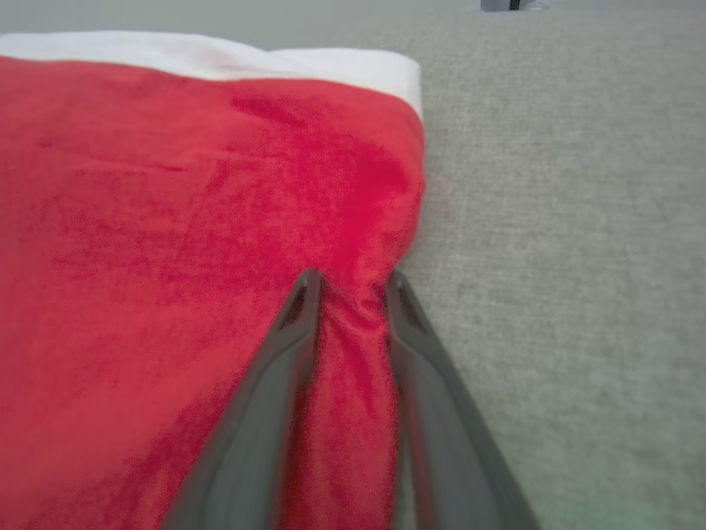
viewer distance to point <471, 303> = 8.8 cm
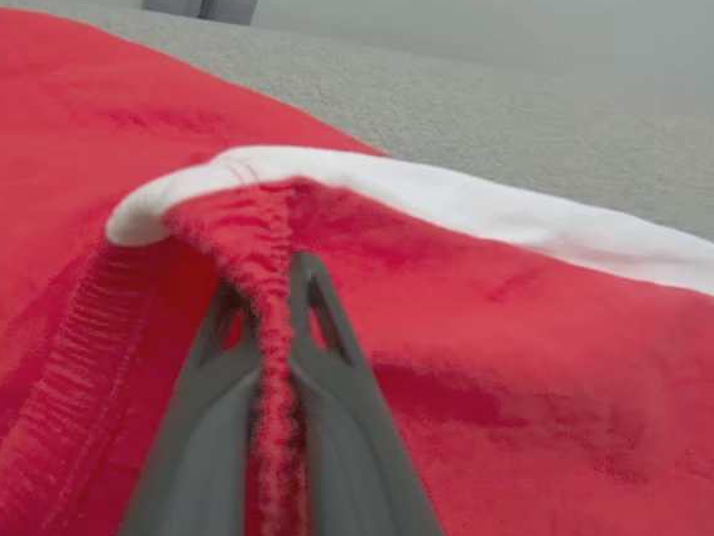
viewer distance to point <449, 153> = 25.6 cm
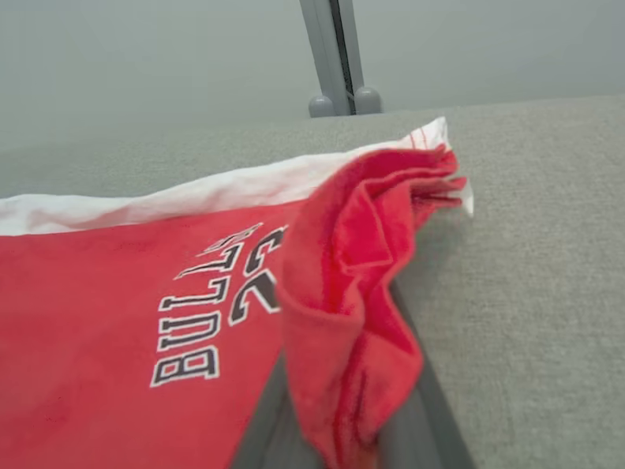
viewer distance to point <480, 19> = 46.5 cm
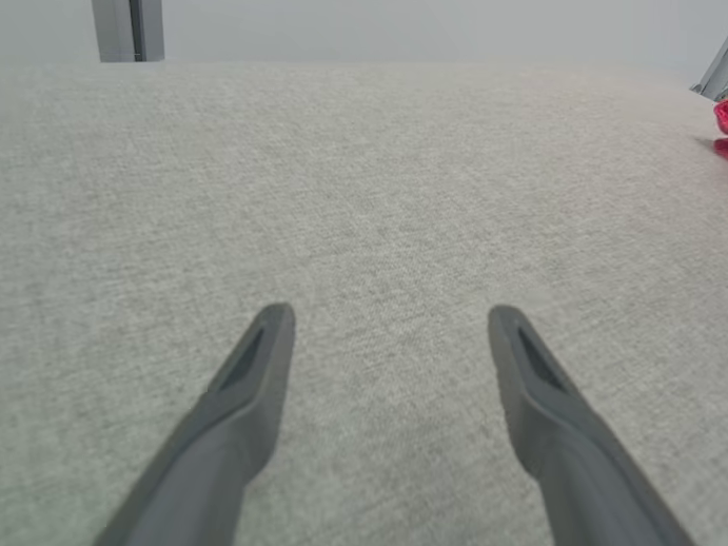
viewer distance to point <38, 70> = 23.5 cm
